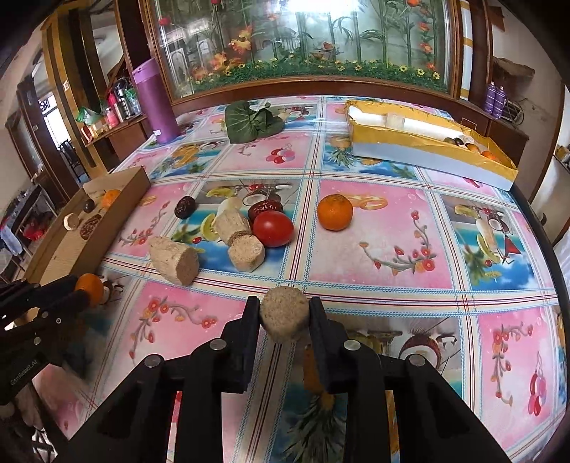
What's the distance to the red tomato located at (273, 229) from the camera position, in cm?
The camera is 16.9 cm from the red tomato located at (273, 229).

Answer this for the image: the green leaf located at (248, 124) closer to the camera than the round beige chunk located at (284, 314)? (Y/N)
N

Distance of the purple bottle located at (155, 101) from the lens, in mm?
It's roughly 352 mm from the lens.

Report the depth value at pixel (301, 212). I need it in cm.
20.7 cm from the camera.

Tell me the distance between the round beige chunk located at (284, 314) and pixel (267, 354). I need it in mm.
It's about 45 mm.

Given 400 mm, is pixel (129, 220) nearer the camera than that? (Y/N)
Y

